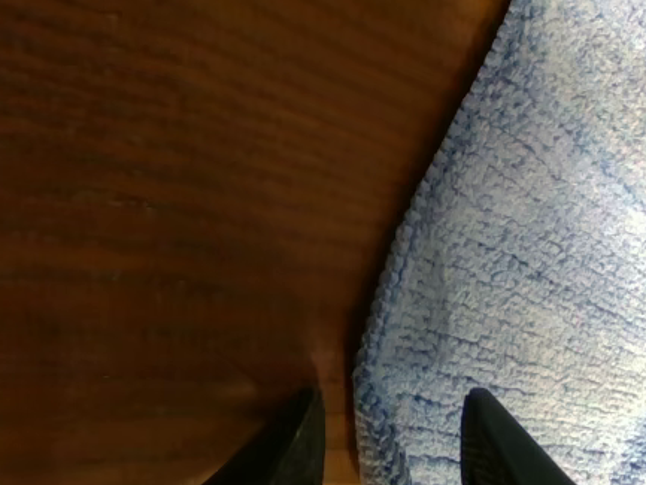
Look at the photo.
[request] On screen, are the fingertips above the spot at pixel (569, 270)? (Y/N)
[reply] N
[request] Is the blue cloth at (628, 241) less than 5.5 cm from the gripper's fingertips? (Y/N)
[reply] N
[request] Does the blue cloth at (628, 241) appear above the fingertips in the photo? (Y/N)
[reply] Y
